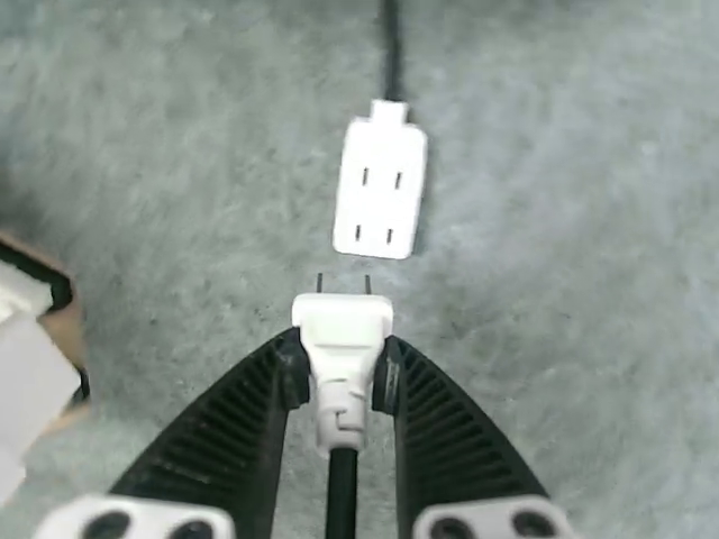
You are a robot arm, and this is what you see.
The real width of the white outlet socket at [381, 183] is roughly 3 centimeters.
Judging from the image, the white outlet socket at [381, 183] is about 6 centimeters long.
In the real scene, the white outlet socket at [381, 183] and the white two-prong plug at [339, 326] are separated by 9 centimeters, point to point.
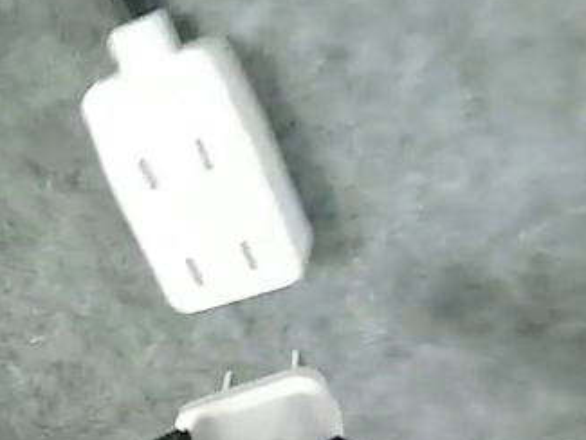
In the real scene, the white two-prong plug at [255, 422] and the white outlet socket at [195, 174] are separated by 5 centimeters, point to point.
